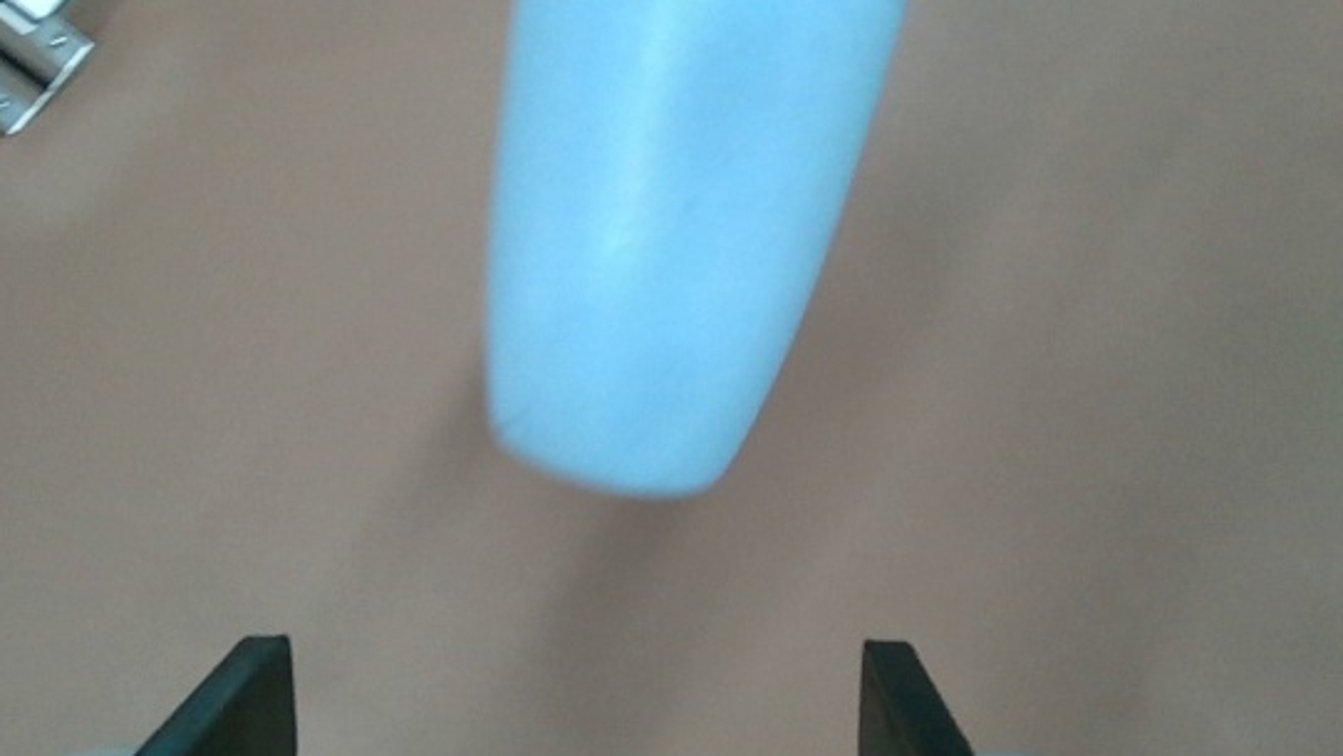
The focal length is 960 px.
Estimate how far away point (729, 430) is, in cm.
22.2
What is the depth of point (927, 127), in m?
0.662
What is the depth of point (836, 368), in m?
0.634
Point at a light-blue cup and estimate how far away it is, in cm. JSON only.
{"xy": [697, 63], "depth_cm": 18.8}
